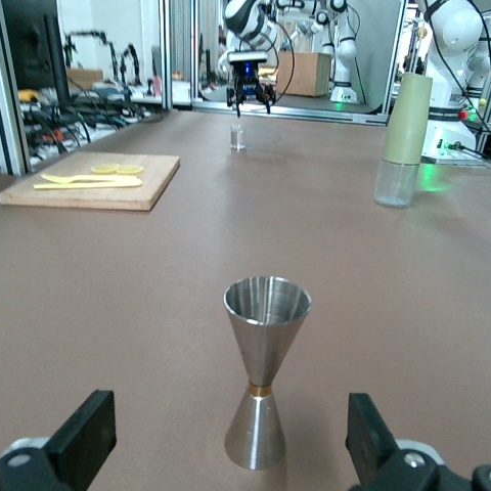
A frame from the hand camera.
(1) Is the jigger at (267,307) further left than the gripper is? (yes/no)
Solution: no
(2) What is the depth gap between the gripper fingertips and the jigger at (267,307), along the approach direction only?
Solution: 2.8 inches
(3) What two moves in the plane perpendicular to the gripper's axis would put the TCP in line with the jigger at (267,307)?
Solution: 0.6 inches to the right; 0.9 inches up
